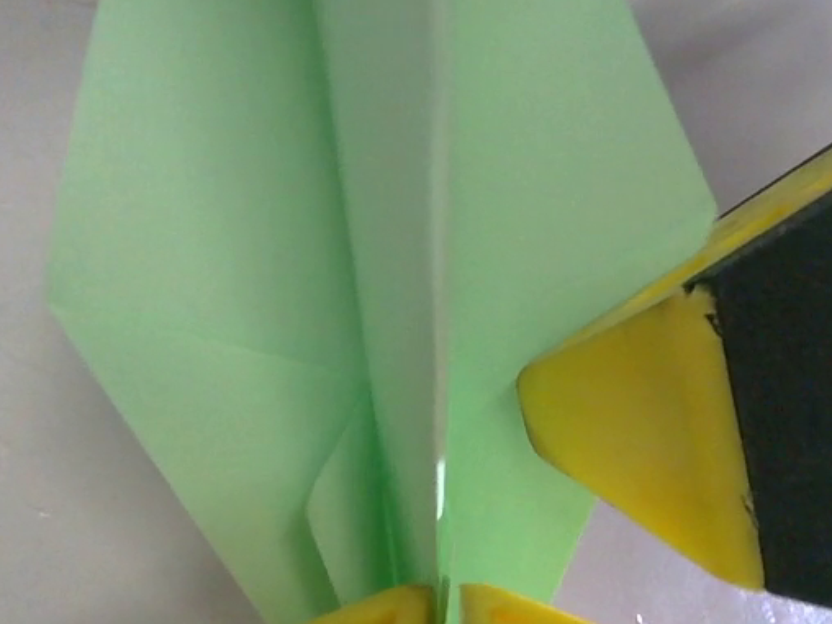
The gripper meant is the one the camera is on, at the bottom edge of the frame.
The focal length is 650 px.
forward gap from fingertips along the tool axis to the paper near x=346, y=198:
4.0cm
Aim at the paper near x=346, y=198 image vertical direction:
up
